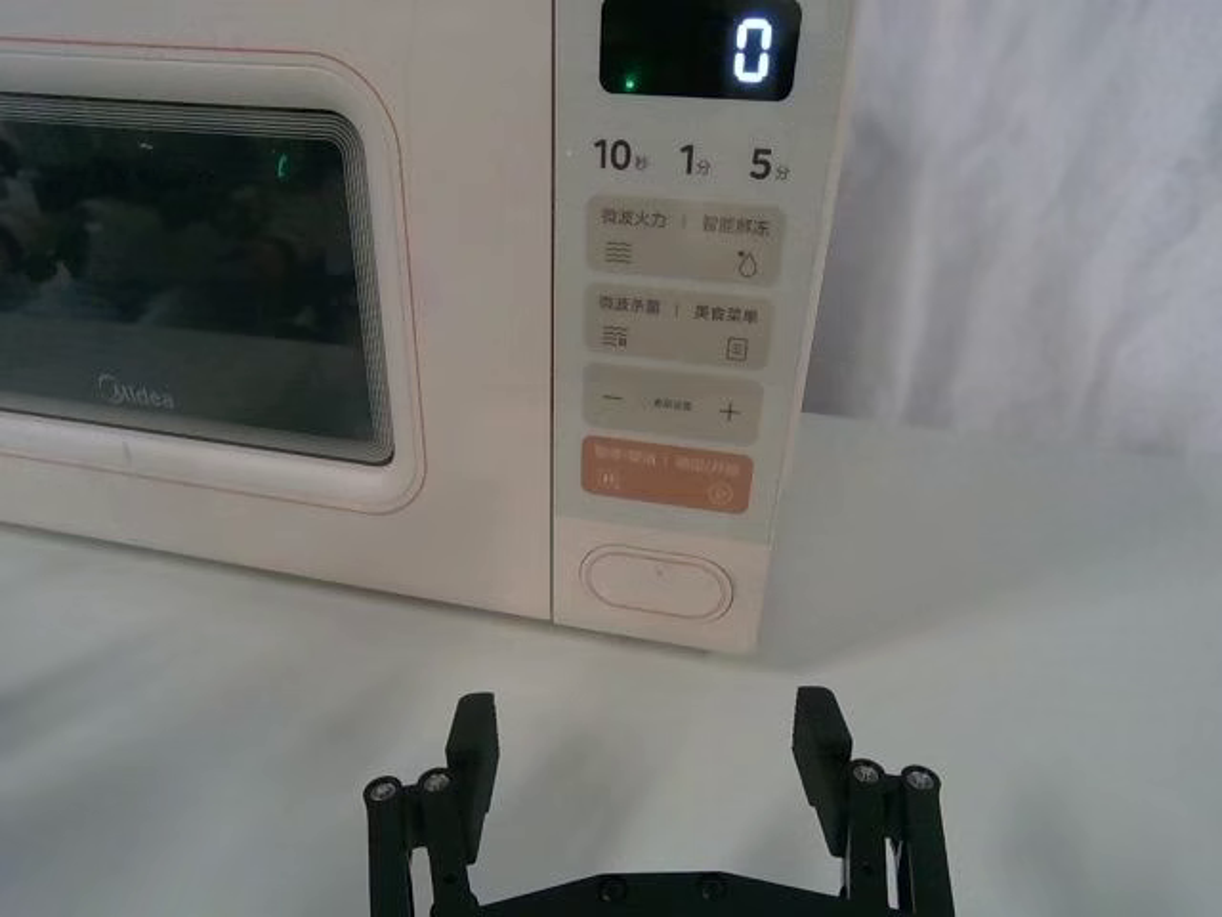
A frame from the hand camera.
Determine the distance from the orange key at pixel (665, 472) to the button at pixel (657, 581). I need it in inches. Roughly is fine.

2

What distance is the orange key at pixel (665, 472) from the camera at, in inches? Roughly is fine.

10

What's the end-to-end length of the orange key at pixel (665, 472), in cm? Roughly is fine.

6

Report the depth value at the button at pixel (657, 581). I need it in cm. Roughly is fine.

28

